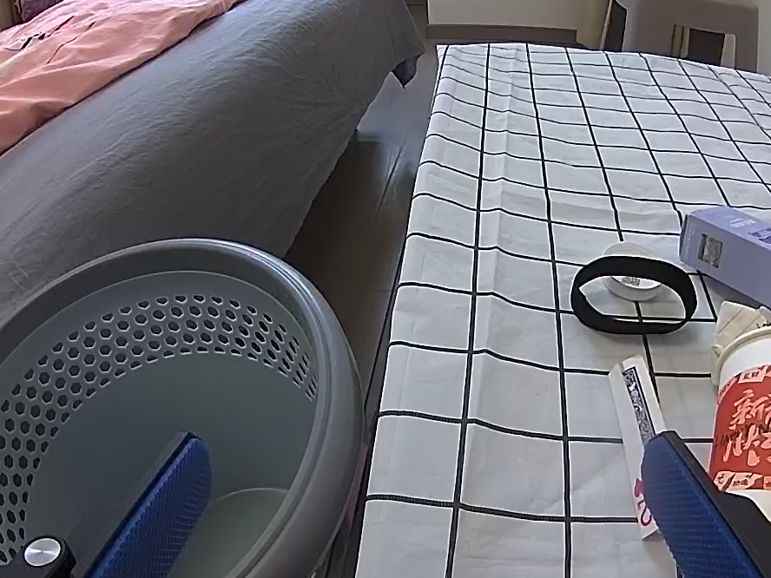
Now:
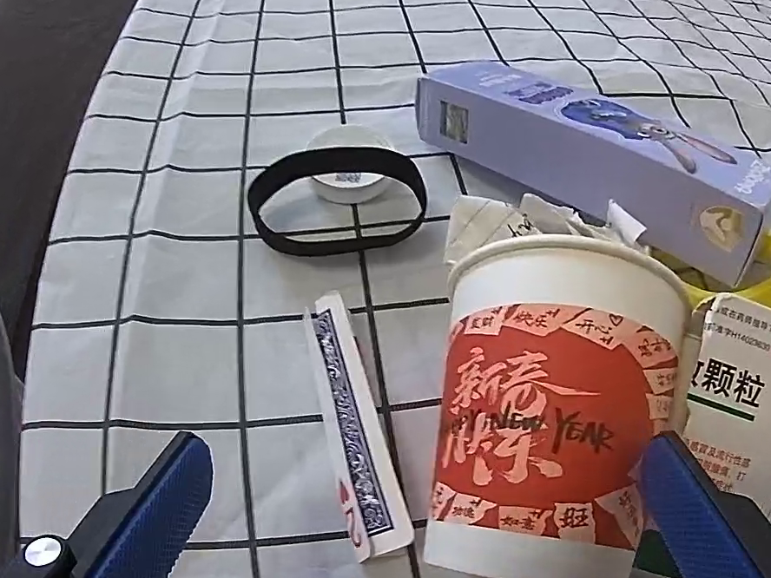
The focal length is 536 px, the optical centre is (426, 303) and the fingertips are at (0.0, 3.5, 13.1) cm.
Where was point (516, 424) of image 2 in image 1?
out of view
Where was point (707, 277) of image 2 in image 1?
out of view
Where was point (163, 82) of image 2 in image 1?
[475, 179]
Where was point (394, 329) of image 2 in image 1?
[668, 390]
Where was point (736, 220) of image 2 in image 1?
out of view
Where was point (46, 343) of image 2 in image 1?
[406, 356]
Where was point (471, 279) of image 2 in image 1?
[740, 352]
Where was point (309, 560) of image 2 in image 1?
[606, 535]
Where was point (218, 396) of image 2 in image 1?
[547, 416]
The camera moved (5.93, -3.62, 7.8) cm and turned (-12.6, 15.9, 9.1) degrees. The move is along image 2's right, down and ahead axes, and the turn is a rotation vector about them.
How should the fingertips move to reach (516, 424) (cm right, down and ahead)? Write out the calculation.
Same point in image 1: out of view, so can't triangulate
Depth ≈ 11.4 cm
Right of the camera = (x - centre x) * depth / focal length = (516 - 426) * 11.4 / 536 = 1.9 cm
Down from the camera = (y - centre y) * depth / focal length = (424 - 303) * 11.4 / 536 = 2.6 cm
From the fingertips = (right, down, depth) - fingertips = (1.9, 2.6, 11.4) - (0.0, 3.5, 13.1) = (1.9, -0.9, -1.7) cm
Would closing now pinch that exact spot? maybe
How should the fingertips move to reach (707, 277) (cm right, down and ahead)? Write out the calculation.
Same point in image 1: out of view, so can't triangulate
Depth ≈ 16.3 cm
Right of the camera ≈ 9.5 cm
Down from the camera ≈ -0.9 cm
From the fingertips = (right, down, depth) - fingertips = (9.5, -0.9, 16.3) - (0.0, 3.5, 13.1) = (9.5, -4.4, 3.2) cm
Would closing now pinch that exact spot? no
